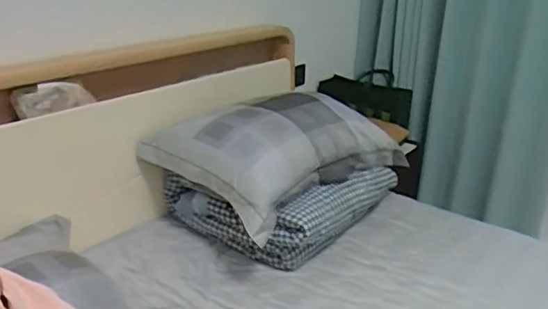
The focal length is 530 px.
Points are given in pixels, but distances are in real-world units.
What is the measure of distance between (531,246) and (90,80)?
139.9 cm

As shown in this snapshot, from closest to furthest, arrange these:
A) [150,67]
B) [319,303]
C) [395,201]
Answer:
1. [319,303]
2. [150,67]
3. [395,201]

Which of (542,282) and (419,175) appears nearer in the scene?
(542,282)

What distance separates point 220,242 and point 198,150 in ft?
0.883

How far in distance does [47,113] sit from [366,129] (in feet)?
3.197

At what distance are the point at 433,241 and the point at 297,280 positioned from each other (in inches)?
18.61

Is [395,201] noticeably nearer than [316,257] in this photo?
No

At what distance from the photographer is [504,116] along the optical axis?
2.397 meters

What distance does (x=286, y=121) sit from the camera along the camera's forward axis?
55.80 inches

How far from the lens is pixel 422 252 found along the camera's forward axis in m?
1.509

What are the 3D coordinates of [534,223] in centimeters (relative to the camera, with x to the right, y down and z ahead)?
(119.6, 31.8, 244.3)

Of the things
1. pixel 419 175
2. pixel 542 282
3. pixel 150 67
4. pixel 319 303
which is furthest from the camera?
pixel 419 175

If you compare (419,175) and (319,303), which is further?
(419,175)

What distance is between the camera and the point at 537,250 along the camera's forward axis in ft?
5.163

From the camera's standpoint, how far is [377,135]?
175.9cm

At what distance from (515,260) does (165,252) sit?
3.230ft

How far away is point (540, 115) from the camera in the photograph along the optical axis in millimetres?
2312

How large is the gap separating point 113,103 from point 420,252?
3.146ft

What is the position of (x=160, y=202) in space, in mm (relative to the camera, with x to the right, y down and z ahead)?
(-360, 153, 1682)

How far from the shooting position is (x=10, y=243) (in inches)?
46.25

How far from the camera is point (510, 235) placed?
1646 millimetres

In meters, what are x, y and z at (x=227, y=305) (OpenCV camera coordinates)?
(-0.112, 0.360, 1.266)

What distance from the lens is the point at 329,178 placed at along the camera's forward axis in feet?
4.874
